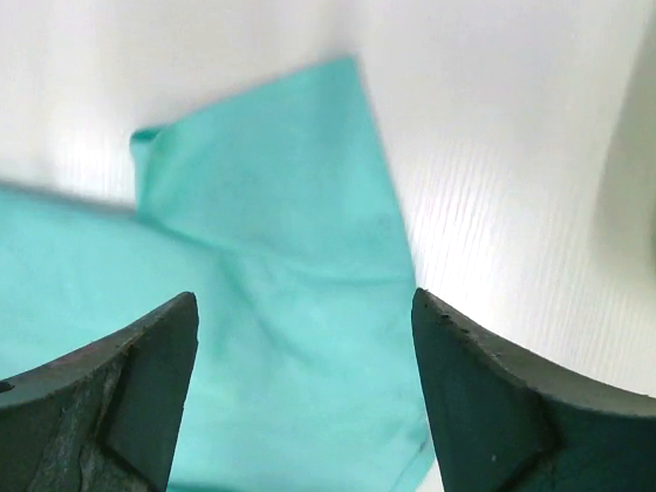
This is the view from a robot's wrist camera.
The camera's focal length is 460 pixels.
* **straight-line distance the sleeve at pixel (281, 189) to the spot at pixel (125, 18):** 0.14 m
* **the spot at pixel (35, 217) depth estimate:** 0.30 m
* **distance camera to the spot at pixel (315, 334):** 0.31 m
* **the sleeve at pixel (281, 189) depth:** 0.29 m
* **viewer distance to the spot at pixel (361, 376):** 0.32 m
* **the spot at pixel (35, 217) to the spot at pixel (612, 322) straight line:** 0.39 m
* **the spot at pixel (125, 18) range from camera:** 0.27 m
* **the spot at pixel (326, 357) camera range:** 0.32 m
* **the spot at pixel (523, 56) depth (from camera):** 0.26 m
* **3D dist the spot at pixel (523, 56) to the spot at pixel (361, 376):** 0.23 m
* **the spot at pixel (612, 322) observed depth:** 0.30 m
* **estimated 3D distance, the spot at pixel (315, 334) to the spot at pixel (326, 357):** 0.02 m
